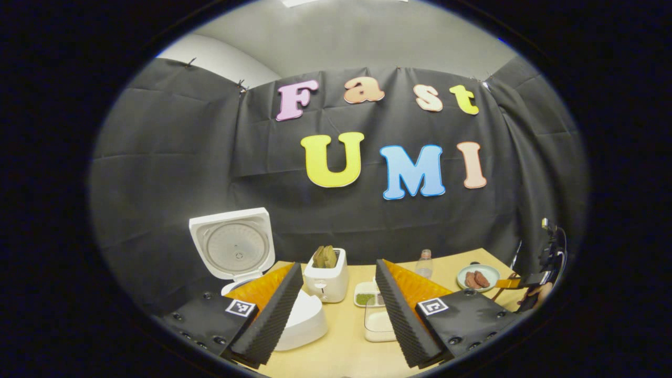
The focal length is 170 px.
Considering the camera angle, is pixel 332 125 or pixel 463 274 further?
pixel 332 125

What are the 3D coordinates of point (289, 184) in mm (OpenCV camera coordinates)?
(-275, -45, 934)

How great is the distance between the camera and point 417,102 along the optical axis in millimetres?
794

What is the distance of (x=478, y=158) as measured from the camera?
73.1 cm

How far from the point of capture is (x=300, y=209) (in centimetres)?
93.4

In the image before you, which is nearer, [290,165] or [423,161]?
[423,161]

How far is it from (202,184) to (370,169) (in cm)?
97.8

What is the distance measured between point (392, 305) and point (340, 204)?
0.82m

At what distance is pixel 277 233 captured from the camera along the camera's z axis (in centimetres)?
95.9

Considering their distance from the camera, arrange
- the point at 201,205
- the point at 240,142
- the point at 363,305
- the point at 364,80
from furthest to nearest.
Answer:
the point at 240,142, the point at 364,80, the point at 201,205, the point at 363,305

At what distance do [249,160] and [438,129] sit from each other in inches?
46.86

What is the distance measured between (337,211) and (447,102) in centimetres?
107.4

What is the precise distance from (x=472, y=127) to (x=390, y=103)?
0.58 meters

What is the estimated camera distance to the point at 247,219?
0.43 meters

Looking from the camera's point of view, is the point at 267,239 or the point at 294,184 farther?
the point at 294,184

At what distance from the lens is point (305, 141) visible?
907mm

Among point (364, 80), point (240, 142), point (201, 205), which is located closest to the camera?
point (201, 205)

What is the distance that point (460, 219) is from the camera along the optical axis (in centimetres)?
78.1

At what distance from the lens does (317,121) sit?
0.90 meters

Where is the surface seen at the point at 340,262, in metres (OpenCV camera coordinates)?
(0.014, 0.309, 0.590)

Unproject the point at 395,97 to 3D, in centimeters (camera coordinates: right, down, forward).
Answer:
(34.8, -64.2, 81.2)

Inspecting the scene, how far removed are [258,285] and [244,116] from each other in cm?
126.0

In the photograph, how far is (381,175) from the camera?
86.3cm
